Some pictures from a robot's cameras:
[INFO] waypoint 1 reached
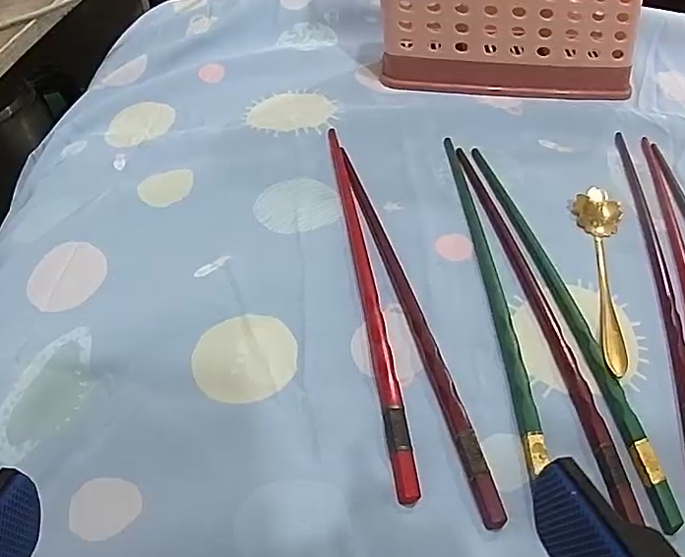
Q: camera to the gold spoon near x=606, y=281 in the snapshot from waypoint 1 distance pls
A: 27.9 centimetres
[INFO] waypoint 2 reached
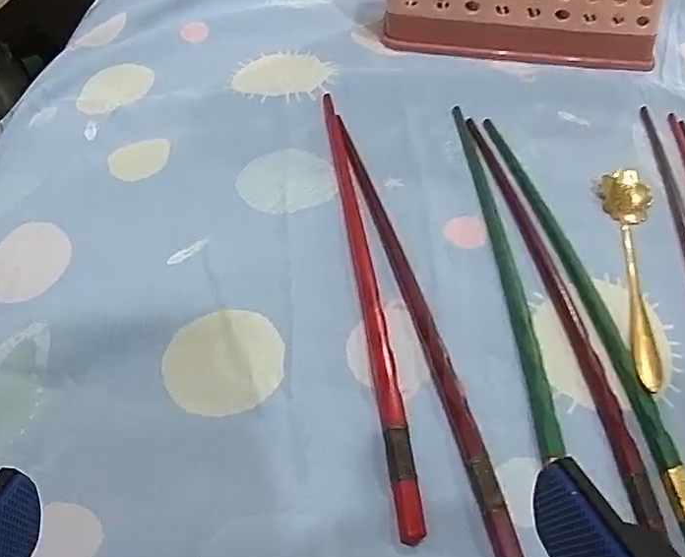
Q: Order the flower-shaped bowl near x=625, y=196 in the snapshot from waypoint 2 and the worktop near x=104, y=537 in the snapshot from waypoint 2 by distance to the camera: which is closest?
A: The worktop
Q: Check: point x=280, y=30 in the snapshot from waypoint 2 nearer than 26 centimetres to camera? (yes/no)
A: No
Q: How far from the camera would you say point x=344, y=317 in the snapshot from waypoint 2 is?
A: 23.4 centimetres
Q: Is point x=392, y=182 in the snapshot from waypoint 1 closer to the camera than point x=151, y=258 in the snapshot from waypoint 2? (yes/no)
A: No
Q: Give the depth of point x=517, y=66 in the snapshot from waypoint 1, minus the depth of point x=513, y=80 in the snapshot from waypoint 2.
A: 5.1 centimetres
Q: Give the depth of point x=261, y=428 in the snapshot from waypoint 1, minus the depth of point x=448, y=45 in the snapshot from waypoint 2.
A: -12.5 centimetres
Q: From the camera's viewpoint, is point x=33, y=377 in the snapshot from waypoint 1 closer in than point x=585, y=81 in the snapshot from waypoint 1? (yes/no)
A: Yes
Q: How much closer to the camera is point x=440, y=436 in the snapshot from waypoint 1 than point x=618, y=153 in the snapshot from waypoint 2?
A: 6.5 centimetres
